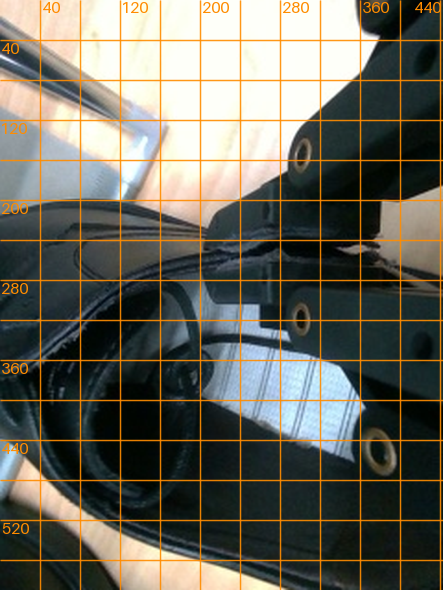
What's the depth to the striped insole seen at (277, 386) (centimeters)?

18.2 centimeters

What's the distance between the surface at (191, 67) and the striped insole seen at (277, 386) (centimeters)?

16.4 centimeters

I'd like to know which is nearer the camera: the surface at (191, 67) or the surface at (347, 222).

the surface at (347, 222)

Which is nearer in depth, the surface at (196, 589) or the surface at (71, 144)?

the surface at (196, 589)

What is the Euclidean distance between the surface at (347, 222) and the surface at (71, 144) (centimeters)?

20.4 centimeters

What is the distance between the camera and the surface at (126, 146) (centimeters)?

21.7 centimeters

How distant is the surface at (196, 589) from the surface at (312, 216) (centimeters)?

20.3 centimeters

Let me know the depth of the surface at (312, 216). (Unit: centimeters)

8.0 centimeters

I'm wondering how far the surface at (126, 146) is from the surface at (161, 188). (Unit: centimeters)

3.3 centimeters

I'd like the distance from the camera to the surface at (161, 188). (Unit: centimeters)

21.0 centimeters

